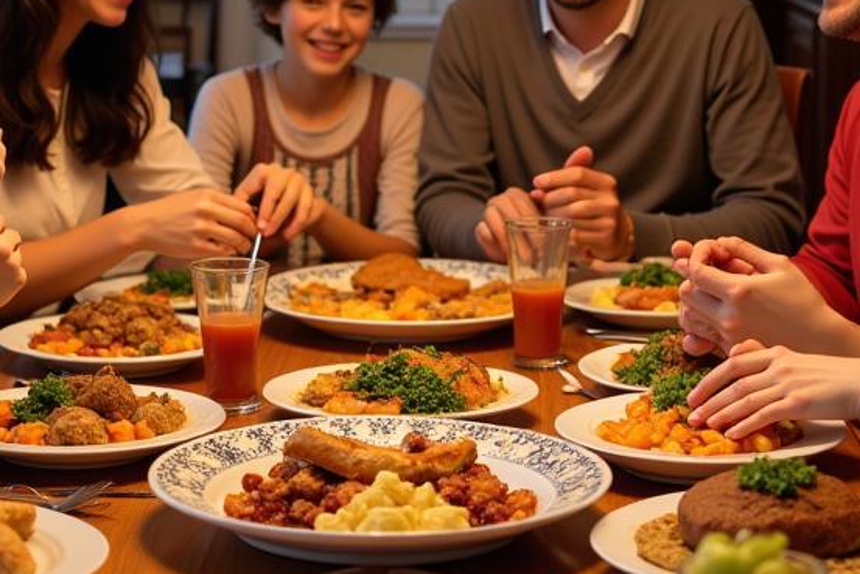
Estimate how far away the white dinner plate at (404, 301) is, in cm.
224.8
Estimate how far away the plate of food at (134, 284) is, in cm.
241.0
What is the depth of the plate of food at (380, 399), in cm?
187.3
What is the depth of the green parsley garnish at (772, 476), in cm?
138.7
